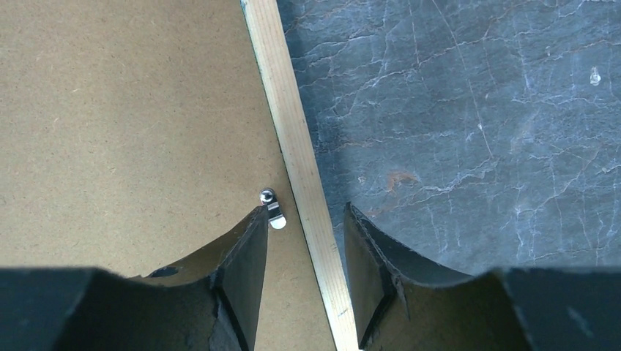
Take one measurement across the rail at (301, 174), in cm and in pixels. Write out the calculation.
Actual size: about 1.5 cm
Edges: (288, 178), (317, 170)
Size in the image = sqrt((317 - 288)^2 + (178 - 170)^2) = 30 px
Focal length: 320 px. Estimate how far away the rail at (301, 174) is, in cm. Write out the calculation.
Distance from the camera = focal length * actual size / size in the image = 320 * 1.5 / 30 = 16.0 cm
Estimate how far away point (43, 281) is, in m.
0.033
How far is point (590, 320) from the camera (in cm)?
3.1
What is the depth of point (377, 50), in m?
0.160
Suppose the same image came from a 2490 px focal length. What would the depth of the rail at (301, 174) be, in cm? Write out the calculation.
Distance from the camera = focal length * actual size / size in the image = 2490 * 1.5 / 30 = 124.5 cm
